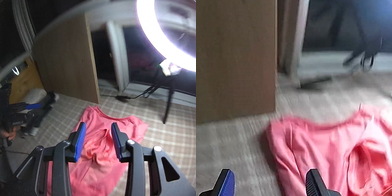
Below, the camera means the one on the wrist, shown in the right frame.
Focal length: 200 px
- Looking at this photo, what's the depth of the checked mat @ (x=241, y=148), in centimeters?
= 32.2
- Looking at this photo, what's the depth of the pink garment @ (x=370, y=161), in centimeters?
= 32.6
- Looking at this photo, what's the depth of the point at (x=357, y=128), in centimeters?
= 38.3
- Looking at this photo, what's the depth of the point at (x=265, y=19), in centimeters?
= 28.7
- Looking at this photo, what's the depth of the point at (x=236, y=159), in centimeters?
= 30.5
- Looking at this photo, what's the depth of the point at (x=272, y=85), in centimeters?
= 35.4
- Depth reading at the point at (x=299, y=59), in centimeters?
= 51.8
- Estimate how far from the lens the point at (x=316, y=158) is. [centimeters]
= 31.8
